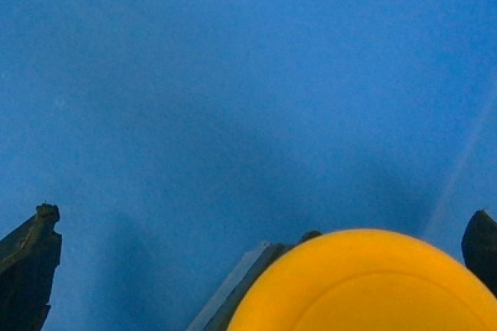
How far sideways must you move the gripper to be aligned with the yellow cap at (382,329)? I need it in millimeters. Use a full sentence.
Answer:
The left/right gap between the gripper fingers and the yellow cap at (382,329) measures 12 millimeters right.
